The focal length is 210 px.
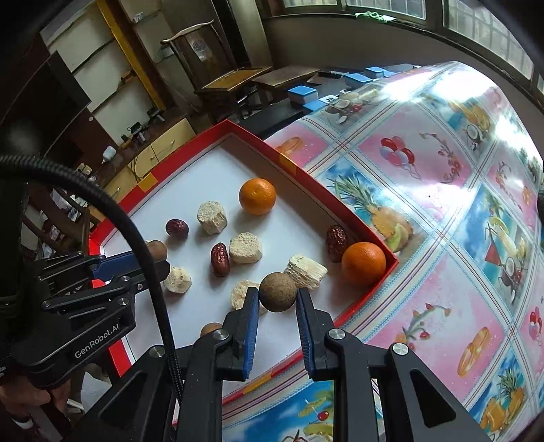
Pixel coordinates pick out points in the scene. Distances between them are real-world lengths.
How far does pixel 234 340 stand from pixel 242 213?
14.8 cm

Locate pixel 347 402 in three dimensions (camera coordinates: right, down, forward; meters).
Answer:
(0.020, 0.043, 0.042)

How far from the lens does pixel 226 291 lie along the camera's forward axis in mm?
175

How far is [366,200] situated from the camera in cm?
19.5

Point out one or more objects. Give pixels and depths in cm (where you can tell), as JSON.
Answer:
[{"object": "worktop", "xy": [424, 190], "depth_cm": 18.5}, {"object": "black cable", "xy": [150, 258]}]

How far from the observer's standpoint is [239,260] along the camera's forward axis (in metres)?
0.17

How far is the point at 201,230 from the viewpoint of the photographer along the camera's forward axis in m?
0.20

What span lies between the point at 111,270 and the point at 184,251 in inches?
3.13

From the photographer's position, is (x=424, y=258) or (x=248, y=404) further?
(x=424, y=258)

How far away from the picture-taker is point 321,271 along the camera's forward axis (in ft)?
0.48

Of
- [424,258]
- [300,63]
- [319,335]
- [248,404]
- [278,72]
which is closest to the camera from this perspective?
[319,335]

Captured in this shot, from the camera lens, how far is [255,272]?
17.8 cm

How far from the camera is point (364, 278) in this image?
0.454ft

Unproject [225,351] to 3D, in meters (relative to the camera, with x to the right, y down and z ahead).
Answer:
(-0.018, 0.041, 0.070)

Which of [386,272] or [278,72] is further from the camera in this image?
[278,72]

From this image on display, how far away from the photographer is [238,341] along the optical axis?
71 millimetres

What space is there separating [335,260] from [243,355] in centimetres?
11.8

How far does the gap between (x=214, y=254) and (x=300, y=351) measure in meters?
0.11
